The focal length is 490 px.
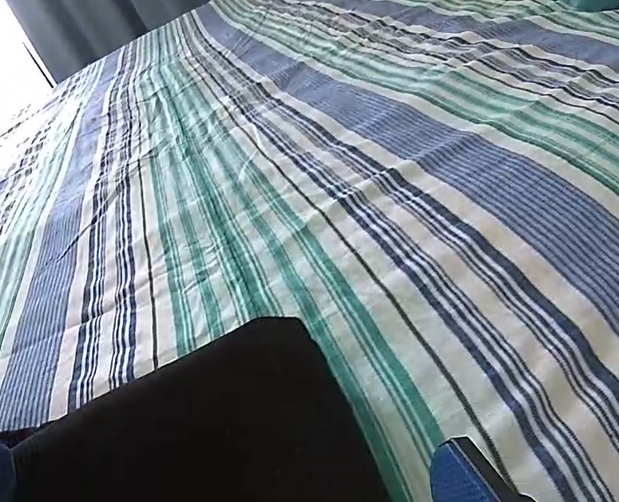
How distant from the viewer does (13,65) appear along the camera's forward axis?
8.124 ft

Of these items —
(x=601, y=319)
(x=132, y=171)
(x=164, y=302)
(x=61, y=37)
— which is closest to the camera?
(x=601, y=319)

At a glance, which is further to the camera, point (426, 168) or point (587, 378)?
point (426, 168)

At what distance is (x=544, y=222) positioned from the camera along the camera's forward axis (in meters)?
0.235

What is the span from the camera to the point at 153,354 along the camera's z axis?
0.256 meters

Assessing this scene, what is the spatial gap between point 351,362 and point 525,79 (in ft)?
0.990

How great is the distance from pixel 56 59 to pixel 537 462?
2.486 meters

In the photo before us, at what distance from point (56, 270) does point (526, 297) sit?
0.381m

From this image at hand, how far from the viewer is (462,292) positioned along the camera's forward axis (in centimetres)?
21.9

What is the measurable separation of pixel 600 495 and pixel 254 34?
898 millimetres

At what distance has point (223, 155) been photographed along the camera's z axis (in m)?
0.473

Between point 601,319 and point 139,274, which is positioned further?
point 139,274

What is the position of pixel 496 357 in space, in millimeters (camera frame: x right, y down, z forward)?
(77, 41, 186)

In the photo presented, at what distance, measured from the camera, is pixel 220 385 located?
0.575ft

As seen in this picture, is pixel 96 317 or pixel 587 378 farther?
pixel 96 317

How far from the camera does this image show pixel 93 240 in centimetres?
42.0

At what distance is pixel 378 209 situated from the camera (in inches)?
11.81

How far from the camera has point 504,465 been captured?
0.149 metres

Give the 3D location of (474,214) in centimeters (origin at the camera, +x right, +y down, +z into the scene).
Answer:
(9.1, -2.1, 26.0)

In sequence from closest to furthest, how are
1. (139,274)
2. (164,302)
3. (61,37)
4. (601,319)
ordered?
(601,319)
(164,302)
(139,274)
(61,37)

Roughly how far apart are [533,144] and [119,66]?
1.199m

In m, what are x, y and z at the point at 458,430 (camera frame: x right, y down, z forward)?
(0.057, 0.064, 0.167)

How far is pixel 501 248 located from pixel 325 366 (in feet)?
0.368
